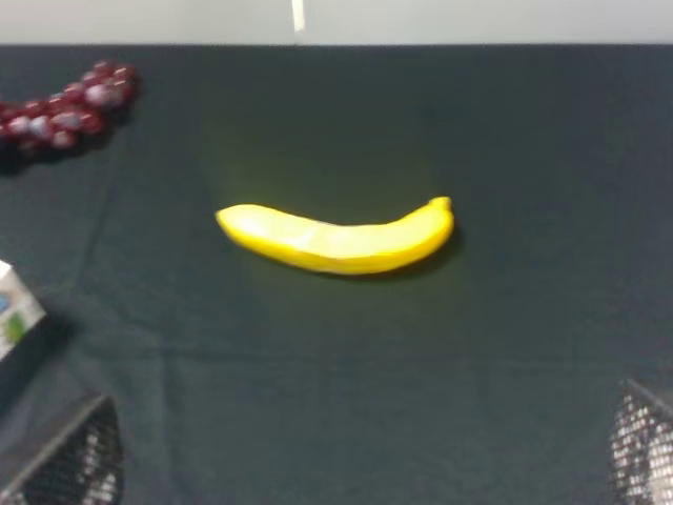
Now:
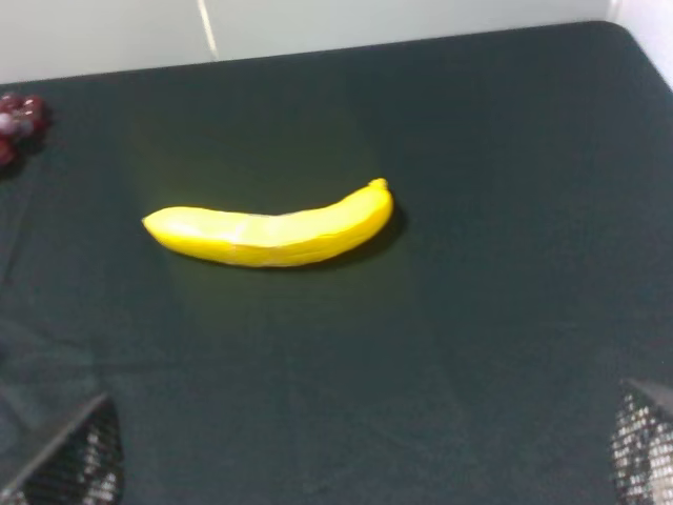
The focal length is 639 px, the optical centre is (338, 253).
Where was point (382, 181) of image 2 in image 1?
[444, 199]
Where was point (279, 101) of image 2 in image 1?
[355, 97]
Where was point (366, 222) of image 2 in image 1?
[424, 243]
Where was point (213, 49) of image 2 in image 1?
[300, 29]
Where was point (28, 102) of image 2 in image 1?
[118, 72]
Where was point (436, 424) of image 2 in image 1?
[467, 452]
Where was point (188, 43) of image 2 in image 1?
[274, 24]
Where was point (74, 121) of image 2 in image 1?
[158, 96]
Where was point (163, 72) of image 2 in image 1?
[246, 51]
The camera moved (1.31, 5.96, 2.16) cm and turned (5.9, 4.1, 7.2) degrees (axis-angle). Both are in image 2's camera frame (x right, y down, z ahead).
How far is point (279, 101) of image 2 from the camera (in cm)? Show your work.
Match in image 1: (355, 97)
Lens distortion: small
Without the rotation = (355, 97) rotated by (-5.9, -4.1, -7.2) degrees = (294, 167)
Parallax in y = 167 − 101 = 66 px
Pixels from centre = 167 − 253 = -86 px
Depth = (focal length × move down − pixels from centre × move ahead) ÷ parallax = (639 × 5.96 − (-86) × 2.16) ÷ 66 = (3808.44 − (-185.76)) ÷ 66 = 3994.2 ÷ 66 = 60.5 cm
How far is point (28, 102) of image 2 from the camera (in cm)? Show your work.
Match in image 1: (118, 72)
Lens distortion: small
Without the rotation = (118, 72) rotated by (-5.9, -4.1, -7.2) degrees = (54, 169)
Parallax in y = 169 − 102 = 67 px
Pixels from centre = 169 − 253 = -84 px
Depth = (focal length × move down − pixels from centre × move ahead) ÷ parallax = (639 × 5.96 − (-84) × 2.16) ÷ 67 = (3808.44 − (-181.44)) ÷ 67 = 3989.88 ÷ 67 = 59.6 cm
